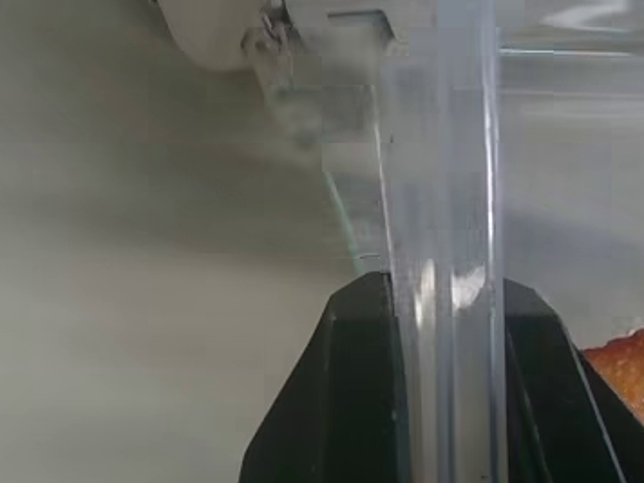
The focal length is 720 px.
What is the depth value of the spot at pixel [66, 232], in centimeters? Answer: The depth is 14.4 cm.
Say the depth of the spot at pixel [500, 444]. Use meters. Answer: Looks like 0.070 m.
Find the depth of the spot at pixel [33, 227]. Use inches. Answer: Depth: 5.6 in.
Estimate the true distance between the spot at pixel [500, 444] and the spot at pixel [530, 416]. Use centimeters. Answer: Estimated: 0.6 cm.
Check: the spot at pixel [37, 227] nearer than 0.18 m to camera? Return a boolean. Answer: True
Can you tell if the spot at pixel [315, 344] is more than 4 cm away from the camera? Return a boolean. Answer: True
